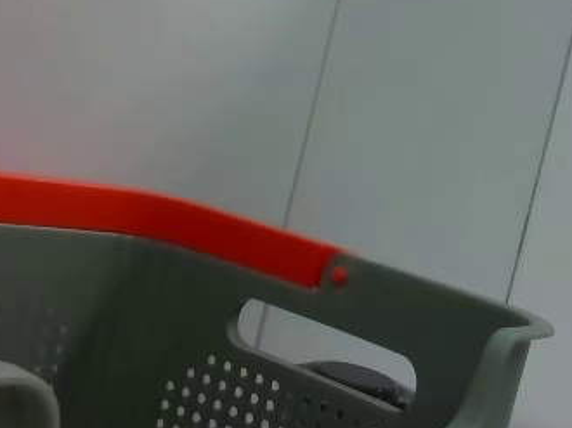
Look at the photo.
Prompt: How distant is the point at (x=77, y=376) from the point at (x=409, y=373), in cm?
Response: ~39.4 cm

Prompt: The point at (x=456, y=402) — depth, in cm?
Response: ~46.0 cm

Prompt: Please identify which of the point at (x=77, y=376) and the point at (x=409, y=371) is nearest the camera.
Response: the point at (x=77, y=376)

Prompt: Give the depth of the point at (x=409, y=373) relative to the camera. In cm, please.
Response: ~88.0 cm

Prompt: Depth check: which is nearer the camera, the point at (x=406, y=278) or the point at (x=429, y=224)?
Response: the point at (x=406, y=278)

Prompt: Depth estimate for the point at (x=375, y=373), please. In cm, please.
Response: ~58.7 cm

